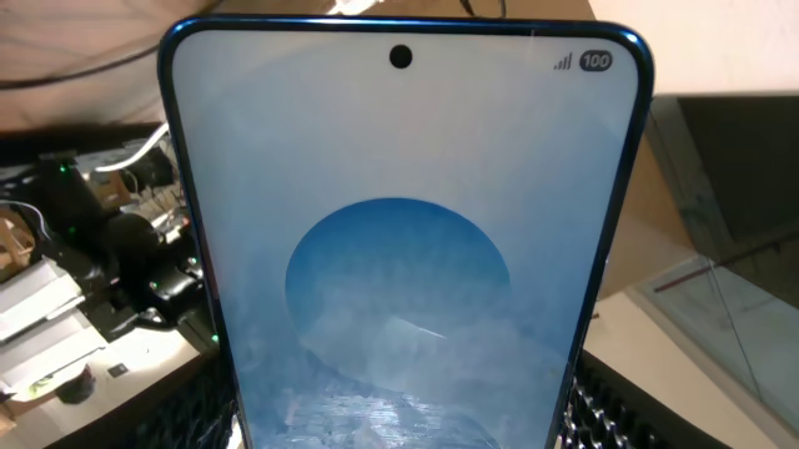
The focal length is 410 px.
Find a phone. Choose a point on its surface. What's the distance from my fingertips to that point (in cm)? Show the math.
Where the fingertips would meet: at (399, 368), depth ≈ 9.5 cm
Phone: at (406, 149), depth ≈ 6.8 cm
Ahead = object depth - fingertip depth = 6.8 - 9.5 = -2.7 cm
Right of the fingertips ≈ 0.1 cm
Down from the fingertips ≈ -4.6 cm
Distance = √(ahead² + right² + down²) = √((-2.7)² + 0.1² + (-4.6)²) = 5.3 cm
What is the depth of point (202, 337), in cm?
44.3
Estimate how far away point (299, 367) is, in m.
0.088
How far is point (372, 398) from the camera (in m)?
0.092
